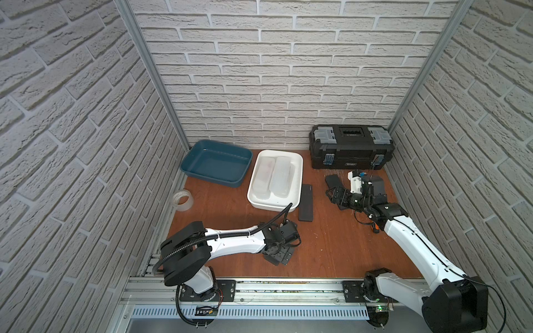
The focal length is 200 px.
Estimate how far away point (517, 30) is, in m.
0.554
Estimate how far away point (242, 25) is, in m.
0.770
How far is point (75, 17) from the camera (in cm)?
54.8
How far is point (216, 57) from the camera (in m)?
0.863
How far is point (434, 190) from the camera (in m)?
0.842
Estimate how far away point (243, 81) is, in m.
0.952
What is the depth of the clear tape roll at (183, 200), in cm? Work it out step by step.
True size ≈ 11.0 cm
Edge pixels: (183, 189), (183, 211)
Size in pixels = 211 - 189 = 22 px
Distance from the camera = focal length × true size / size in pixels = 200 × 11.0 / 22 = 100.0 cm
